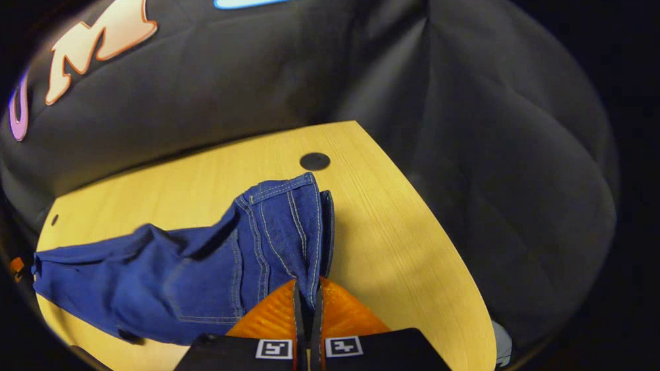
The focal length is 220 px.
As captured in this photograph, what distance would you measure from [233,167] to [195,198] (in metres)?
0.07

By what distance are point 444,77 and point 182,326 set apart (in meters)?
0.74

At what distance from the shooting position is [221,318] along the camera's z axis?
0.12 m

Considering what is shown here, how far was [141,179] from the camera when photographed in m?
0.25

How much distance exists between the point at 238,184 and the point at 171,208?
10.0 cm

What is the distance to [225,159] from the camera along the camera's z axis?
29.0 centimetres

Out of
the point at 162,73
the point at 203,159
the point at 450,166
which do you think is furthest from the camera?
the point at 450,166

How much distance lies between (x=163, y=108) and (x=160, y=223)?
0.19m

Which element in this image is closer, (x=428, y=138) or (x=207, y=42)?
(x=207, y=42)

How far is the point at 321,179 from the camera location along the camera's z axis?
26.3 cm

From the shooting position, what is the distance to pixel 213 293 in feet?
0.46

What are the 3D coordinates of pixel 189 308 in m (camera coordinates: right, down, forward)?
(-0.120, 0.125, 0.124)

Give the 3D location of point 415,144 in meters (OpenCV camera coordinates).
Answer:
(0.240, -0.130, 0.543)

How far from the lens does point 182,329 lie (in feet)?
0.35

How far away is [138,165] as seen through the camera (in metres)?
0.26

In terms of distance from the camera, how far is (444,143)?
20.29 inches

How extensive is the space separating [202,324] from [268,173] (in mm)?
217

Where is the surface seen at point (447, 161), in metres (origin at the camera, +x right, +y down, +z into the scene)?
(0.324, -0.077, 0.515)

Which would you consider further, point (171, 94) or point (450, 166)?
point (450, 166)

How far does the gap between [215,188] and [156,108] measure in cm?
17.1

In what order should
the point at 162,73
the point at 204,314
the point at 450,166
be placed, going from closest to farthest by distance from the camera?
the point at 204,314 → the point at 162,73 → the point at 450,166

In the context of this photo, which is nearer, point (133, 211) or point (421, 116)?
point (133, 211)

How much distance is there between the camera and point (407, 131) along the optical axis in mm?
534
